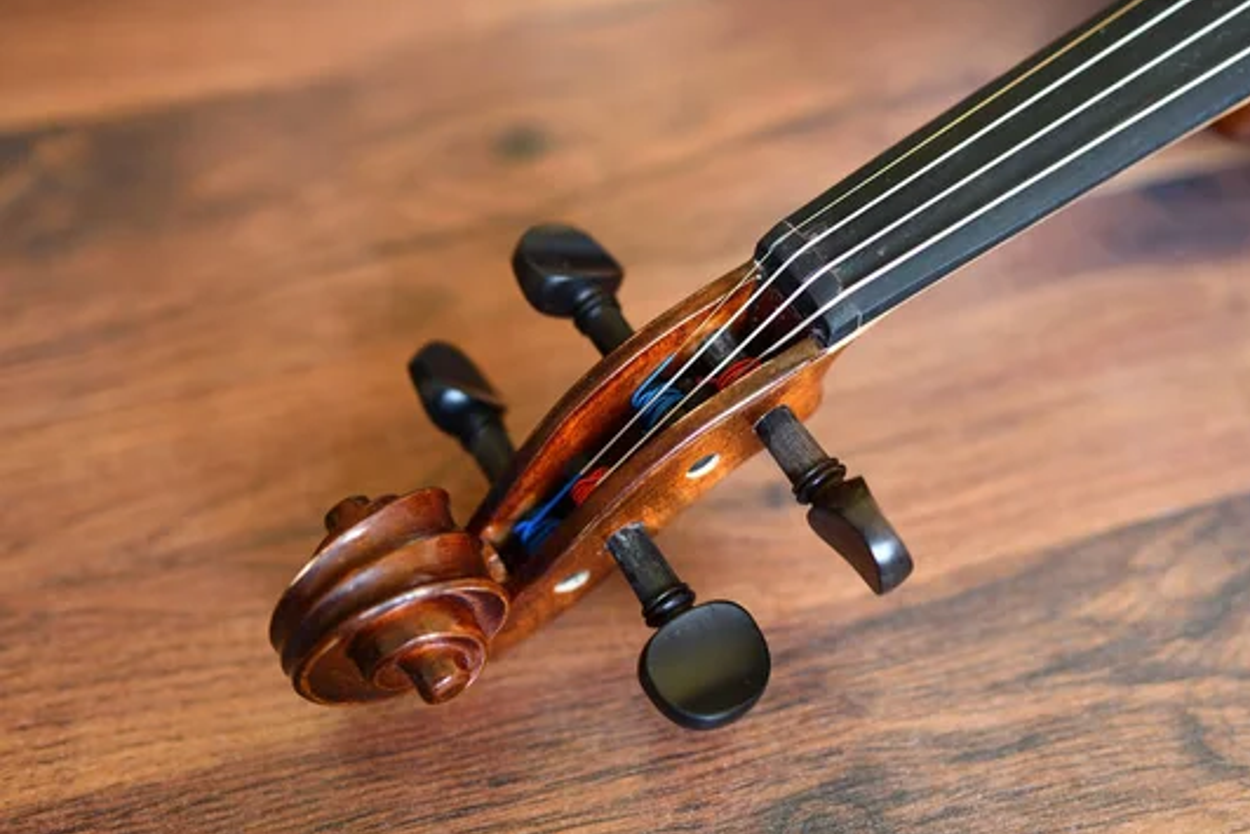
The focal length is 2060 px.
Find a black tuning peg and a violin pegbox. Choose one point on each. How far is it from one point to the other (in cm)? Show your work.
Black tuning peg: pixel (691, 642), depth ≈ 34.1 cm
Violin pegbox: pixel (581, 503), depth ≈ 35.3 cm
Offset in the image plane ≈ 2.9 cm
Depth offset = 35.3 - 34.1 = 1.2 cm
Total distance = √(offset in the image plane² + depth offset²) = √(2.9² + 1.2²) = 3.1 cm
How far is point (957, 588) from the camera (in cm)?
40.9
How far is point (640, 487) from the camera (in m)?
0.346
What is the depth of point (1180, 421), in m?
0.434
